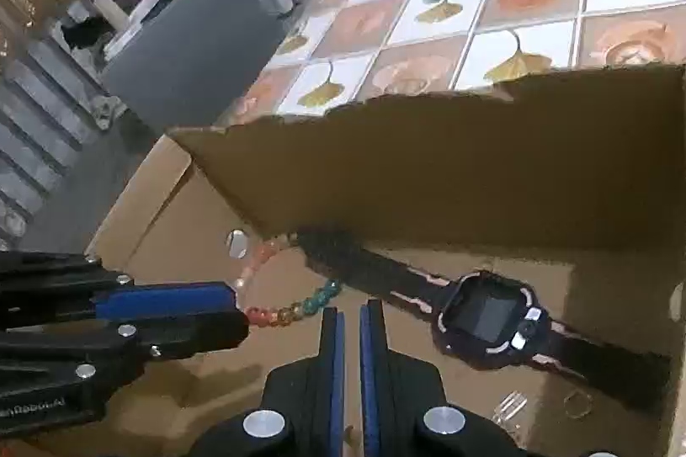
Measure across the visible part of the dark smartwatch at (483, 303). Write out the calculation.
Physical size ≈ 4.5 cm
Edge pixels: (464, 361), (494, 272)
Apparent size = √((494 - 464)² + (361 - 272)²) = 94 px
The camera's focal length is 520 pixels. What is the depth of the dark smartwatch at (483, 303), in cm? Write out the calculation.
Distance from the camera = focal length · physical size / apparent size = 520 · 4.5 / 94 = 24.9 cm
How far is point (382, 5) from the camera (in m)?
0.531
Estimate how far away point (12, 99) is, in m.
2.158
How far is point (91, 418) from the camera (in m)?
0.140
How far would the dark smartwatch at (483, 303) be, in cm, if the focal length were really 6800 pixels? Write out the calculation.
Distance from the camera = focal length · physical size / apparent size = 6800 · 4.5 / 94 = 325.5 cm
